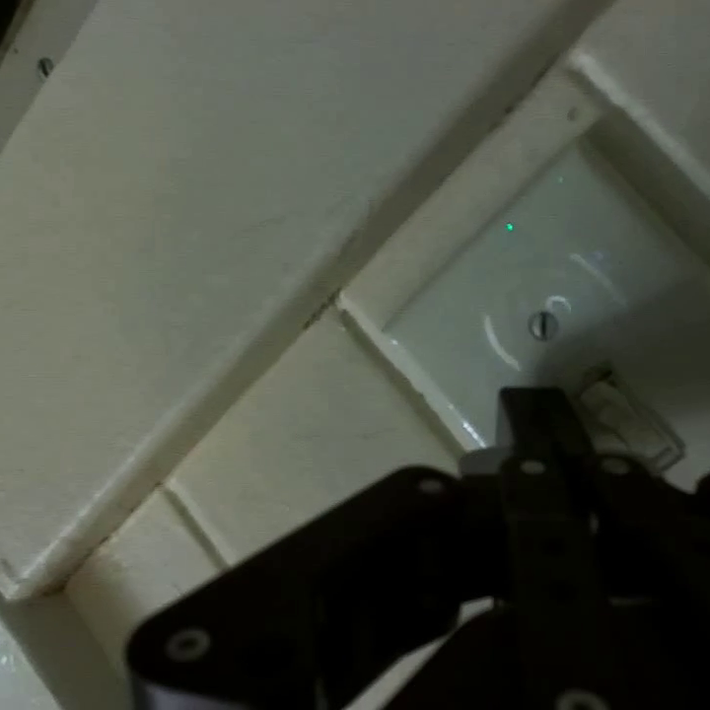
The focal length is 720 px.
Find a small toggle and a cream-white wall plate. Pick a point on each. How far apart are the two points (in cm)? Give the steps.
Small toggle: pixel (633, 425), depth ≈ 16.3 cm
Cream-white wall plate: pixel (470, 287), depth ≈ 17.6 cm
Difference across the image ≈ 4.8 cm
Depth difference = 17.6 - 16.3 = 1.3 cm
Straight-line distance = √(difference across the image² + depth difference²) = √(4.8² + 1.3²) = 5.0 cm
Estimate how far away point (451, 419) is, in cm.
18.5
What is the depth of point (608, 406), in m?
0.17
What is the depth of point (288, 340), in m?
0.20
